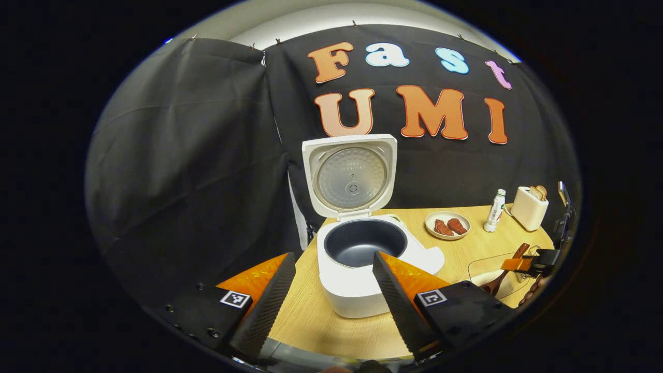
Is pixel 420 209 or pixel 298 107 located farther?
pixel 298 107

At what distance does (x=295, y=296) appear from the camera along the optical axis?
36.9 cm

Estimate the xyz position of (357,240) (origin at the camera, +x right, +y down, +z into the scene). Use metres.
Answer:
(0.083, 0.189, 0.510)

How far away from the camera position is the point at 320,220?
118.5cm

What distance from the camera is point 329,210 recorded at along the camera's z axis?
48.1cm

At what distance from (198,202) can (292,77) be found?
967mm

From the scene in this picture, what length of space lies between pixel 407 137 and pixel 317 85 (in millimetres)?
605

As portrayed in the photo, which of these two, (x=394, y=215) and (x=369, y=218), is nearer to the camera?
(x=369, y=218)

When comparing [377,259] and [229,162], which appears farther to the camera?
[229,162]

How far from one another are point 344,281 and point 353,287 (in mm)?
22

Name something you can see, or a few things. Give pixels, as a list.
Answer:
- worktop (331, 327)

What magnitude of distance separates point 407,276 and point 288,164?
1082 mm

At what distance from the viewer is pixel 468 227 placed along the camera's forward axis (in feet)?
1.582

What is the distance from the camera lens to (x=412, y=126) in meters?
0.678

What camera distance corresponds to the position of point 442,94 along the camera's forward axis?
1.763ft

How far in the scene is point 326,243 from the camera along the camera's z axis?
0.398 meters

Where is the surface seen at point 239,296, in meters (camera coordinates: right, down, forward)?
(-0.051, 0.067, 0.061)

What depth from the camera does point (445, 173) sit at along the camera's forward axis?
2.271ft
